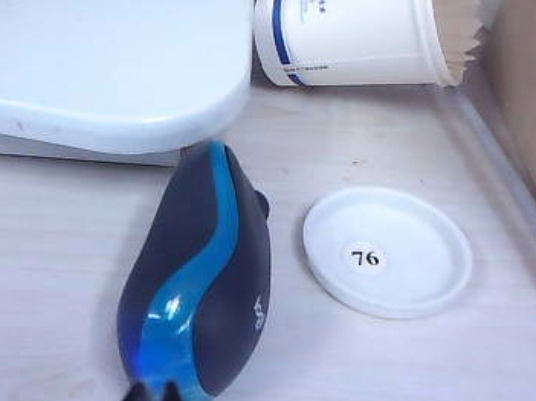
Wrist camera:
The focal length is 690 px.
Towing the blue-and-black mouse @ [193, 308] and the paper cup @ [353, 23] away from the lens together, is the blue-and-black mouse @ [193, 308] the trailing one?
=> yes
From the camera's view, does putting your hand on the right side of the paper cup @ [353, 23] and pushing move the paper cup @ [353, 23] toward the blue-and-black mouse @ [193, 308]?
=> yes
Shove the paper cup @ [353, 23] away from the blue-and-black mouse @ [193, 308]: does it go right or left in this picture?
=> right
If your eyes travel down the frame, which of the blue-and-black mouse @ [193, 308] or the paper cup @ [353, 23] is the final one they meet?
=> the blue-and-black mouse
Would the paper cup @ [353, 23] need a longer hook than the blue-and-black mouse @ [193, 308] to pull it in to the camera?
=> yes
